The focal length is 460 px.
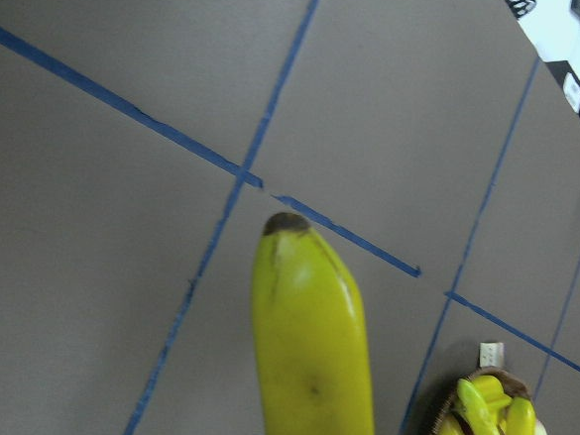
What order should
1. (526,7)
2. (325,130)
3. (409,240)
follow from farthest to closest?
(526,7) > (409,240) > (325,130)

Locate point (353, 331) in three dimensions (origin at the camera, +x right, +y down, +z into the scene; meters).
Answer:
(0.018, 0.032, 0.129)

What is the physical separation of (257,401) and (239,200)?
0.710ft

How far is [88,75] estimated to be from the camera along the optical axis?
33.8cm

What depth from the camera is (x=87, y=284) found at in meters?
0.361

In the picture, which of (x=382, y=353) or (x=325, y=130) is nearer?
(x=325, y=130)

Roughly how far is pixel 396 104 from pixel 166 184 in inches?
11.57

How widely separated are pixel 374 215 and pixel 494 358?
1.305ft

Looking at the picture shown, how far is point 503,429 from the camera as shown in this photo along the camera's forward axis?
0.672 meters

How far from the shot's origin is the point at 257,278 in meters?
0.138

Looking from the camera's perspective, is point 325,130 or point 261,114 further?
point 325,130

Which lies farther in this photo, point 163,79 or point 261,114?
point 261,114

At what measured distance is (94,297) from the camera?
0.366 m

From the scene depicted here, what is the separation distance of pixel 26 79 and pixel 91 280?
15.5 cm

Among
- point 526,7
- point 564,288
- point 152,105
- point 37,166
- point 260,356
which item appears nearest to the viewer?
point 260,356

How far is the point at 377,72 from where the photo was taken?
1.684 ft

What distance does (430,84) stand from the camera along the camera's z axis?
1.878 feet

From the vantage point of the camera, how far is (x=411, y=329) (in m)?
0.627

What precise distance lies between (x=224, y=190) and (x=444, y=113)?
333 mm

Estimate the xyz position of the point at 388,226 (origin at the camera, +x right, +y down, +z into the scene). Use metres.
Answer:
(0.120, 0.011, 0.565)

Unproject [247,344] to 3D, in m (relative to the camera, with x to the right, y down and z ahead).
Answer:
(-0.043, 0.128, 0.464)

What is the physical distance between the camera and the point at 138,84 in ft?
1.183

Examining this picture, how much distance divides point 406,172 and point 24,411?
46.0 cm
